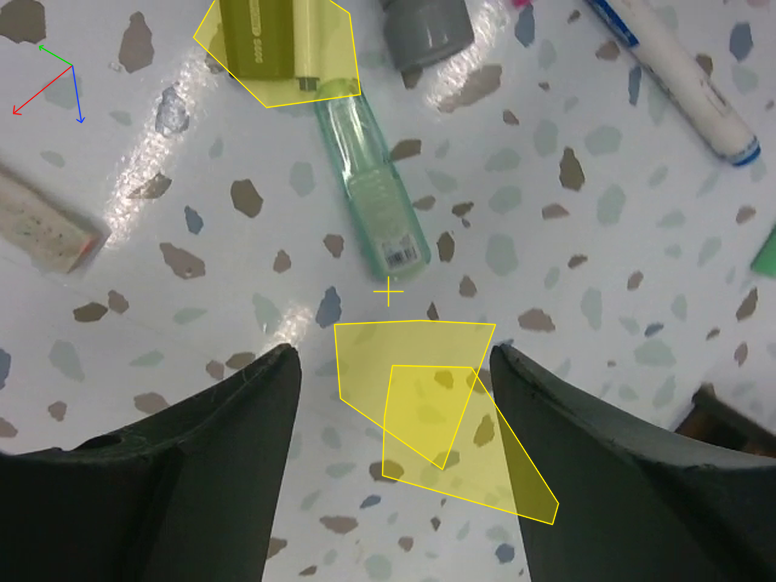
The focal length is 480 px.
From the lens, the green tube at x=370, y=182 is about 19.5 cm away.
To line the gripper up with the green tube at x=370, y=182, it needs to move 1.0 cm to the left.
